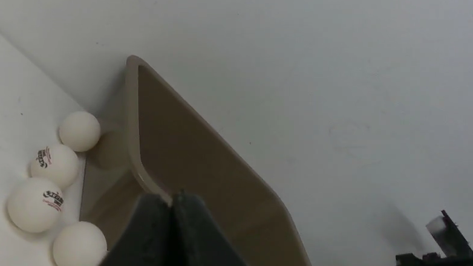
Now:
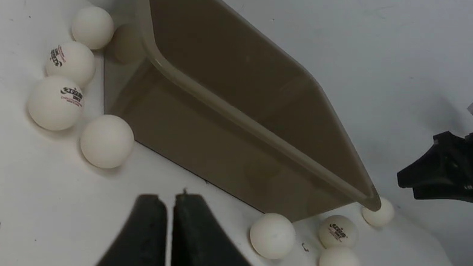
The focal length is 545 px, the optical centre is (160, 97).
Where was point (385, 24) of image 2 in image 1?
[354, 161]
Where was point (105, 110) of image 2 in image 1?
[80, 216]
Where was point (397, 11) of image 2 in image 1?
[366, 150]
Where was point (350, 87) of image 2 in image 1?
[318, 217]
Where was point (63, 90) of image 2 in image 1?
[45, 193]
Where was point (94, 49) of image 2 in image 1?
[79, 151]
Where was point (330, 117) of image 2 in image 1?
[297, 245]
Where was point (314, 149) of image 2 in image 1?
out of view
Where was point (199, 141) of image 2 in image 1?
hidden
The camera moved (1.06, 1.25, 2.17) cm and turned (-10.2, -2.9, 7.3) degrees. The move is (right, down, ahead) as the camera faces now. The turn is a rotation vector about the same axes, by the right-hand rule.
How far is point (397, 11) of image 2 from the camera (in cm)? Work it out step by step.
Same point in image 1: (366, 150)
Lens distortion: small
Corrected for the turn = (366, 150) rotated by (10.2, 2.9, -7.3) degrees = (398, 24)
Parallax in y = 24 - 11 = 13 px
Pixels from centre = 24 - 97 = -73 px
Depth = (focal length * move down - pixels from centre * move ahead) / parallax = (545 * 1.25 - (-73) * 2.17) / 13 = (681.25 - (-158.41)) / 13 = 839.66 / 13 = 64.6 cm
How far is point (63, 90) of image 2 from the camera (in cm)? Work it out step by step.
Same point in image 1: (45, 193)
Lens distortion: small
Corrected for the turn = (45, 193) rotated by (10.2, 2.9, -7.3) degrees = (82, 107)
Parallax in x = 82 - 63 = 19 px
Pixels from centre = 82 - 160 = -78 px
Depth = (focal length * move right - pixels from centre * move ahead) / parallax = (545 * 1.06 - (-78) * 2.17) / 19 = (577.7 - (-169.26)) / 19 = 746.96 / 19 = 39.3 cm
